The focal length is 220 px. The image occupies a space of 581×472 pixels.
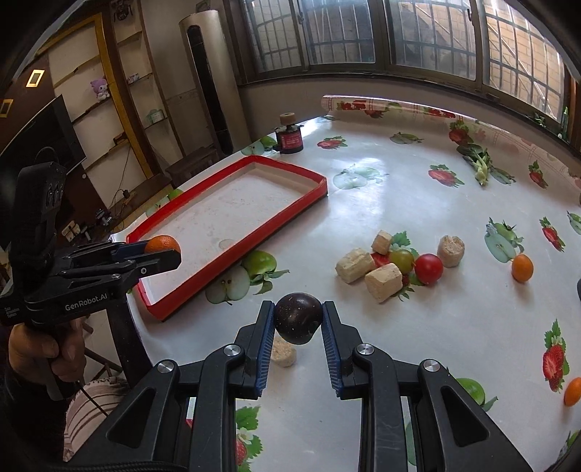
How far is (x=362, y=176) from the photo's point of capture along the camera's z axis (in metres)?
0.364

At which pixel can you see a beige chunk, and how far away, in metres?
[283, 351], 0.164 metres

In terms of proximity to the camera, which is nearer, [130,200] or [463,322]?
[463,322]

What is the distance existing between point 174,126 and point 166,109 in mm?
215

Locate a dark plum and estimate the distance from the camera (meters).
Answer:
[299,318], 0.109 meters

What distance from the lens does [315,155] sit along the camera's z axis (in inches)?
17.53

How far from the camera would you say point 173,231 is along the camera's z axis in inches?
13.33

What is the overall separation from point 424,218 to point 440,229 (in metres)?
0.029

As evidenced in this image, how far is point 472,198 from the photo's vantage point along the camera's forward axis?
0.287 meters

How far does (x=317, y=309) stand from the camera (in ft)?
0.370

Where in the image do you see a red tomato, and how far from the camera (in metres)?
(429,268), 0.196 metres

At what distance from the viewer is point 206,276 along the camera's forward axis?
235 mm

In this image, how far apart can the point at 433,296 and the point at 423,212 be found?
13.7cm

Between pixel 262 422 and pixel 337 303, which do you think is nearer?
pixel 262 422

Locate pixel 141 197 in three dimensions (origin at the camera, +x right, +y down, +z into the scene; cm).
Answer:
(-129.3, -43.9, 150.5)

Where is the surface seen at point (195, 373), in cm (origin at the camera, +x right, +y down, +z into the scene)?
(-3.6, 4.4, 6.5)

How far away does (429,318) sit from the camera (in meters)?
0.182

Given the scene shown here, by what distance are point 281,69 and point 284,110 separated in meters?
0.405

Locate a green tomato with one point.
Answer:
(402, 260)

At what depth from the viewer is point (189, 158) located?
4.839ft

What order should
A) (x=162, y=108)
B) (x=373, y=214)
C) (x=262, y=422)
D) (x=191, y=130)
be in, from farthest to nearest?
1. (x=191, y=130)
2. (x=162, y=108)
3. (x=373, y=214)
4. (x=262, y=422)

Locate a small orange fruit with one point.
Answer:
(522, 268)
